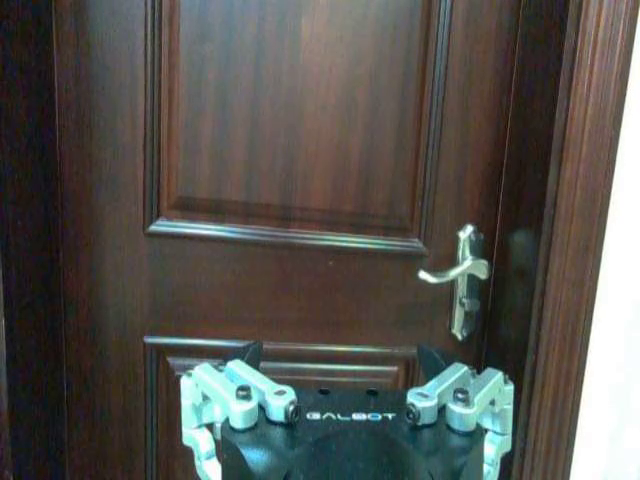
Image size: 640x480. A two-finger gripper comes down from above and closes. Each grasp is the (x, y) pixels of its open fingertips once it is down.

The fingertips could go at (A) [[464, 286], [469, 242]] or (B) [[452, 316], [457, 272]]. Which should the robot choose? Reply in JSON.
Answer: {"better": "A", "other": "finger_hits_object"}

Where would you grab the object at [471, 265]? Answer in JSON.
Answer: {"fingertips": [[456, 241], [456, 288]]}

